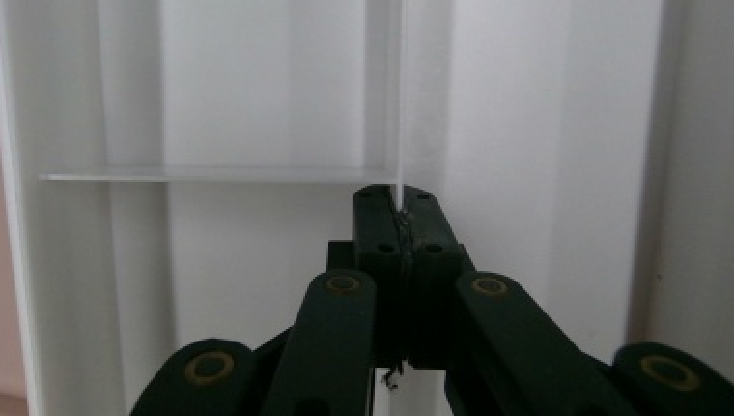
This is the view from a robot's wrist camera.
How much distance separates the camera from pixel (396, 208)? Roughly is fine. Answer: From where the picture was taken, pixel (396, 208) is about 130 mm away.
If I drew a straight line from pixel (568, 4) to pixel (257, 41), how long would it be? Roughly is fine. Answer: Measured point to point, pixel (568, 4) and pixel (257, 41) are 128 mm apart.
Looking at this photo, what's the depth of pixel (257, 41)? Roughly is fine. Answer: From the lens, pixel (257, 41) is about 175 mm away.
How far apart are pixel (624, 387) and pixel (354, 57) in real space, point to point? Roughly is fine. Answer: As the crow flies, pixel (624, 387) to pixel (354, 57) is 149 mm.
